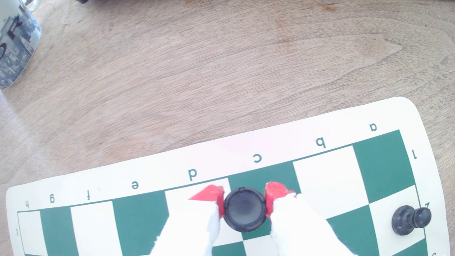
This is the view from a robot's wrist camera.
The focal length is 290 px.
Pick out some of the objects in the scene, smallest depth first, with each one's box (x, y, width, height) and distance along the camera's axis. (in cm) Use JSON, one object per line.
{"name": "black chess pawn", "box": [392, 205, 40, 30], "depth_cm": 13.3}
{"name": "green and white chessboard", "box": [7, 97, 443, 159], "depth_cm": 15.7}

